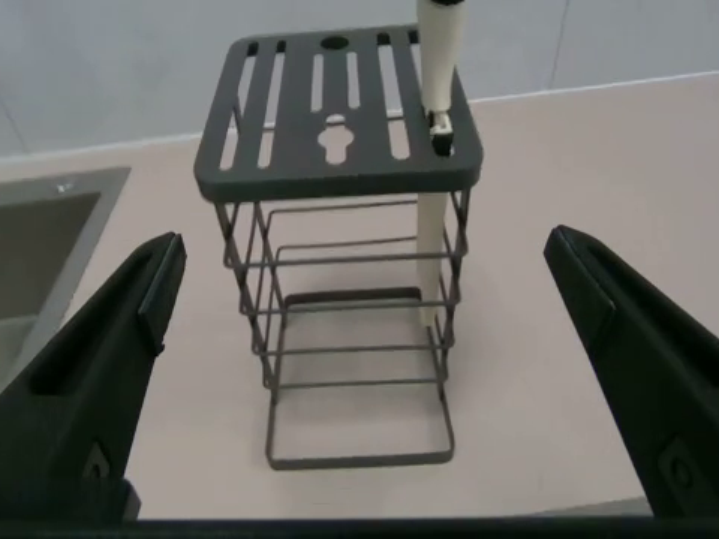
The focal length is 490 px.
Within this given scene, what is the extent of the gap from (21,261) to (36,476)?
0.65m

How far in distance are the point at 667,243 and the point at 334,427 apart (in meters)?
0.34

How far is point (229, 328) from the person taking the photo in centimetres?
38.9

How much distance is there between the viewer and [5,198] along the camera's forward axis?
567 millimetres

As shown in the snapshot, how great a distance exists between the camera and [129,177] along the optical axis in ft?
1.95

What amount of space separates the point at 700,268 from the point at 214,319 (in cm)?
40.3

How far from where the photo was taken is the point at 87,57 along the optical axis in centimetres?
59.5

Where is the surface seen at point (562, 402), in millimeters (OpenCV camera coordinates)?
(131, 87, 325)

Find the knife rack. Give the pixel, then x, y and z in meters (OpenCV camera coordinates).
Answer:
(334, 113), at (-0.011, -0.066, 0.209)

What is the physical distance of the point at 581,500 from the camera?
277 millimetres

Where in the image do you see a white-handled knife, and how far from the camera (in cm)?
(436, 62), 18.8 cm

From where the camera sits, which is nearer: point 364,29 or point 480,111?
point 364,29

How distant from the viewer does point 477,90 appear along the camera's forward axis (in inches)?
27.98

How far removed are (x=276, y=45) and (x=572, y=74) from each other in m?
0.60

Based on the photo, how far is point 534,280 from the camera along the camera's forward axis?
0.41 metres

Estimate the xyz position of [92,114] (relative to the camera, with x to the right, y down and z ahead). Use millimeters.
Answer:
(-358, -207, 634)

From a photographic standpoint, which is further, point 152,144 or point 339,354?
point 152,144

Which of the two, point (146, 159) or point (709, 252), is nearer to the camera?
point (709, 252)

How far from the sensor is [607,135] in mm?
612
